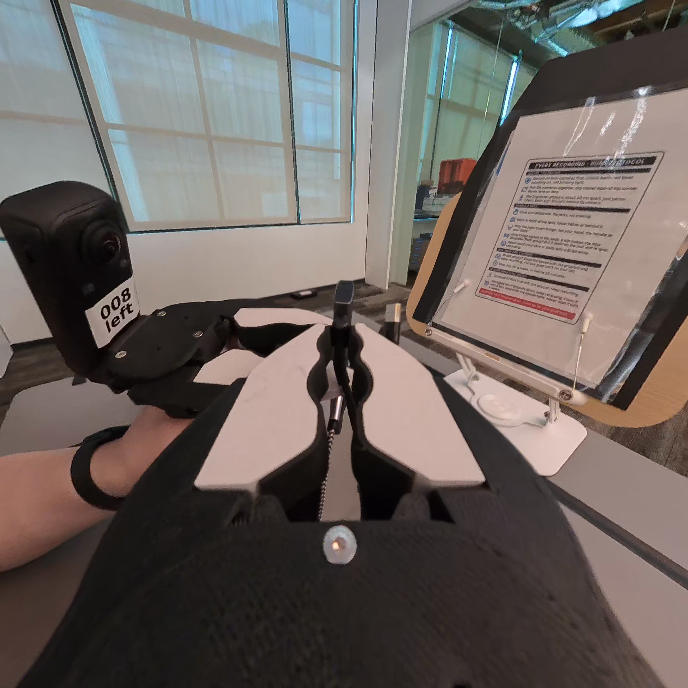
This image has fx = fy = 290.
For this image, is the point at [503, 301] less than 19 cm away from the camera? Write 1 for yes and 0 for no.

0

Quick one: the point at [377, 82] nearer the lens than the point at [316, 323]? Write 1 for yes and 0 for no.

0

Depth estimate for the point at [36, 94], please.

180.1 cm

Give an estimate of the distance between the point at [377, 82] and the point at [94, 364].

387.4 cm

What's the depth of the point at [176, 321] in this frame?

19.0 cm

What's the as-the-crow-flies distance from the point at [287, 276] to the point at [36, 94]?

206.2 cm

